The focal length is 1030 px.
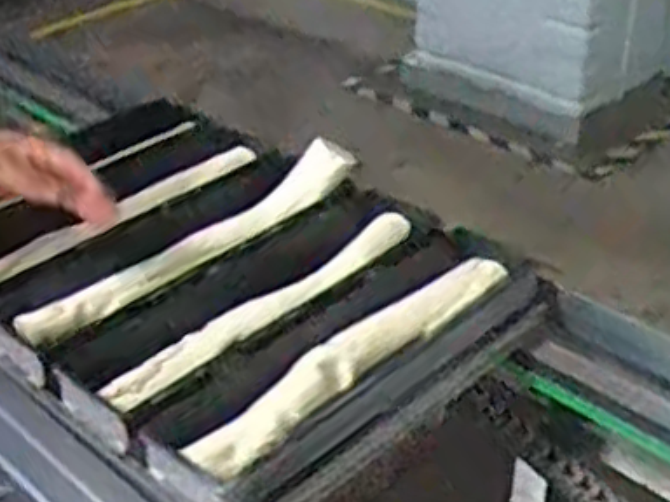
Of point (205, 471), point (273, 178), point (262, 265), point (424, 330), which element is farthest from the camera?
point (273, 178)

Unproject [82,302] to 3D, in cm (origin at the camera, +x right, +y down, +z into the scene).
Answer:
(-23.1, 4.7, 93.9)

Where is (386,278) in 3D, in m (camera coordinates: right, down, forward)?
(0.047, 0.025, 0.940)

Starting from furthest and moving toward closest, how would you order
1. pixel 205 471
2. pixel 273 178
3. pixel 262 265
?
pixel 273 178 → pixel 262 265 → pixel 205 471

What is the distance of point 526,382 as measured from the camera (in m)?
0.95

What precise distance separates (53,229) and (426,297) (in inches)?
16.09

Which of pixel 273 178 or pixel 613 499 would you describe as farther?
pixel 273 178

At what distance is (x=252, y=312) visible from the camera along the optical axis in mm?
901

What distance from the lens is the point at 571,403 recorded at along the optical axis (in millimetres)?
960

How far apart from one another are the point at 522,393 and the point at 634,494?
0.505 ft

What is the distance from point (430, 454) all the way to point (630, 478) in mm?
234

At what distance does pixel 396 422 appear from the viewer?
2.718 ft

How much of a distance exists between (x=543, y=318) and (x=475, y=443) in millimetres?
132

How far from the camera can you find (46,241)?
1062 millimetres

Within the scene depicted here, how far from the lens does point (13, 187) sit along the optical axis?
981 mm

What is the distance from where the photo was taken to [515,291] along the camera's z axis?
0.93m

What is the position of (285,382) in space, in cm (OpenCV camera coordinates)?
(-4.0, 10.5, 82.4)

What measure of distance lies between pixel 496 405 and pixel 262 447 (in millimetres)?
255

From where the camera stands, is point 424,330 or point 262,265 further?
point 262,265

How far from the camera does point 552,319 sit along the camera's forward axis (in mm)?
947

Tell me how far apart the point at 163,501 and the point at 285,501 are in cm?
8.8

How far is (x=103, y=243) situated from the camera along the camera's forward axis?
1.00 metres
